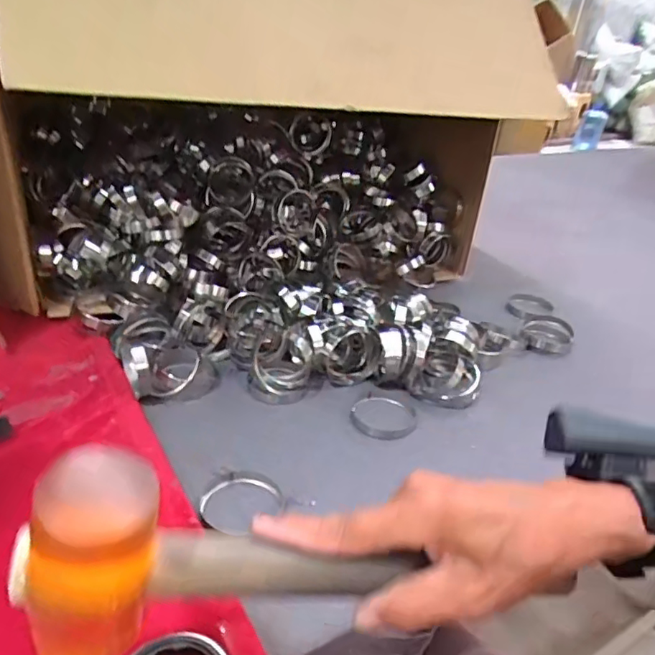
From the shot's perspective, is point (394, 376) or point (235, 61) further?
point (235, 61)

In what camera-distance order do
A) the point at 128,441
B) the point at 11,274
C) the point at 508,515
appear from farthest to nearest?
the point at 11,274 > the point at 128,441 > the point at 508,515

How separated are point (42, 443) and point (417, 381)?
39.7cm

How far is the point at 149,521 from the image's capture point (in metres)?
0.251

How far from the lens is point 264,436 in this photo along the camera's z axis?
1.837 feet

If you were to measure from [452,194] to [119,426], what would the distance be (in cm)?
77.4

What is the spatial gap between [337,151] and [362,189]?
0.089 metres

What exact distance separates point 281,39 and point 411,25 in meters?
0.267

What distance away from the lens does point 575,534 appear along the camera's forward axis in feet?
0.937

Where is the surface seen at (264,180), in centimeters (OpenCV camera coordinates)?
(-10.5, -24.6, 92.5)

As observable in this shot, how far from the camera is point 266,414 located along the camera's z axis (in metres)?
0.586

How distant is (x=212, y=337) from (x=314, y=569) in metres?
0.457

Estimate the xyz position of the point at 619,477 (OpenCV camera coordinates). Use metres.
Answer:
(0.169, 0.087, 0.320)

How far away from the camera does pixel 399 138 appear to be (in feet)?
3.288

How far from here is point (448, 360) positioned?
68.0cm

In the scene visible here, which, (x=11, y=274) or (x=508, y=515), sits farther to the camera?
(x=11, y=274)

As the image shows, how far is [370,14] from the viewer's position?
531mm

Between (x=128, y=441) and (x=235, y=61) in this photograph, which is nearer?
(x=128, y=441)

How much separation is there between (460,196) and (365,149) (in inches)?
10.14

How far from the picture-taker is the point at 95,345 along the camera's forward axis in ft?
2.136

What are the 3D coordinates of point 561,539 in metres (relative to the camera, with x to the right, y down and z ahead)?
(0.120, 0.108, 0.283)

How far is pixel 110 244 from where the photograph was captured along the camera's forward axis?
72.2 cm

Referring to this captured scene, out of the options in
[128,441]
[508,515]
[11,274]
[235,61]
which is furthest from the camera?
[235,61]
